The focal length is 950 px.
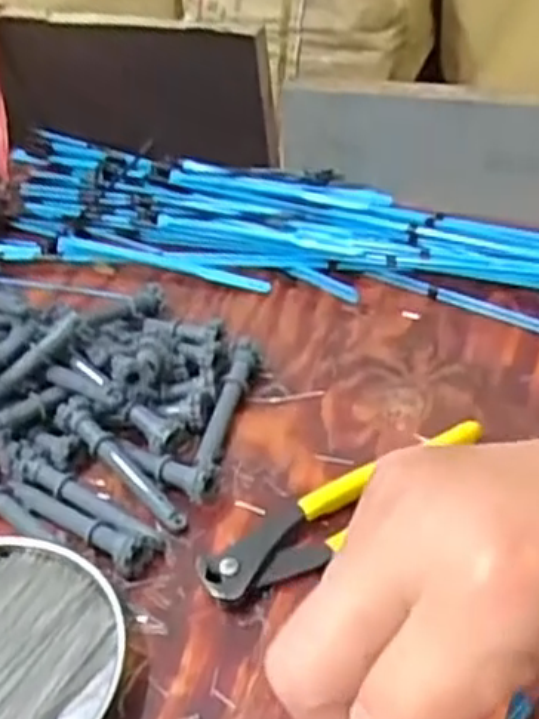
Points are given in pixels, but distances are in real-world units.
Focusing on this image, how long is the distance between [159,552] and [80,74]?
1.476 feet

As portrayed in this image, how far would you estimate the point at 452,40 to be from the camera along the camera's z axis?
2.003 metres

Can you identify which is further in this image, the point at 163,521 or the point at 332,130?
the point at 332,130

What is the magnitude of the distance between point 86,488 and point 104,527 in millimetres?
33

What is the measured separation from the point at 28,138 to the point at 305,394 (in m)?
0.381

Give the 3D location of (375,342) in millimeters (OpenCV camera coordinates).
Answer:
(63, -10, 571)

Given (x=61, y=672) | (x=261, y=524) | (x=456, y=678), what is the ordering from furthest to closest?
(x=261, y=524) → (x=61, y=672) → (x=456, y=678)

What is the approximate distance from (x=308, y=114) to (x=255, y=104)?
0.046 metres

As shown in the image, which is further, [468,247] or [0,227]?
[0,227]

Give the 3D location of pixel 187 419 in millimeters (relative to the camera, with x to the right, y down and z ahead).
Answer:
(-45, 33, 521)

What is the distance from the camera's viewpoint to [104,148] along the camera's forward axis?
741mm

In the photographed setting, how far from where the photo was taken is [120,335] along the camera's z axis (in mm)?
580

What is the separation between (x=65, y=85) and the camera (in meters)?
0.787

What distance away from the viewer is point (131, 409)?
51.5 centimetres

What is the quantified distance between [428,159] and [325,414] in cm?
23.2

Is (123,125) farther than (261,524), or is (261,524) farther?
(123,125)

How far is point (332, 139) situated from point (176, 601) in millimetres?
367

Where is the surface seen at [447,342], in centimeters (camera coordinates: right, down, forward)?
(10.6, -0.9, 56.8)

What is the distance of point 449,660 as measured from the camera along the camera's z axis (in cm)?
17.0

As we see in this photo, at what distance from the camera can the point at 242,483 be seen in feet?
1.631

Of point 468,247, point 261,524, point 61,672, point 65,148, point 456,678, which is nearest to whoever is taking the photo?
point 456,678

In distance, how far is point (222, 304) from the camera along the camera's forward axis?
2.035 feet

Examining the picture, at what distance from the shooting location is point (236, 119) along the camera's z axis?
2.335 feet
